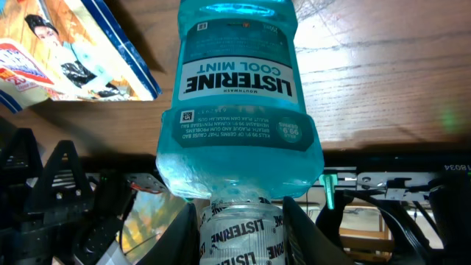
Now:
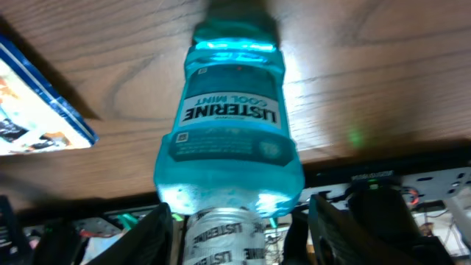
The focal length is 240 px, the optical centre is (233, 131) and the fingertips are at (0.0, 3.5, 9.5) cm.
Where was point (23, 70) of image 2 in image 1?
[94, 7]
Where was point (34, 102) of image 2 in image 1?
[104, 46]
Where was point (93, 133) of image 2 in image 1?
[156, 86]
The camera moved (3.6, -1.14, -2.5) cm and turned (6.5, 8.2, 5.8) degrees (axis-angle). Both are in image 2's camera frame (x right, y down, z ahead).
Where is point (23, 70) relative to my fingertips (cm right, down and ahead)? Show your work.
Match in image 1: (94, 7)
Lens distortion: small
Corrected for the turn = (94, 7) rotated by (-6.5, -8.2, -5.8) degrees = (41, 46)
Disparity in y = 46 - 70 = -24 px
Pixels from centre = 46 - 131 = -85 px
Depth = (focal length * move down - pixels from centre * move ahead) / disparity = (240 * (-1.14) - (-85) * (-2.5)) / (-24) = (-273.6 - 212.5) / (-24) = -486.1 / (-24) = 20.3 cm
Right of the camera: about -18.0 cm
Down from the camera: about -5.2 cm
Offset = (right, down, depth) - fingertips = (-18.0, -5.2, 20.3) - (0.0, 3.5, 9.5) = (-18.0, -8.7, 10.8) cm
Between the fingers? no
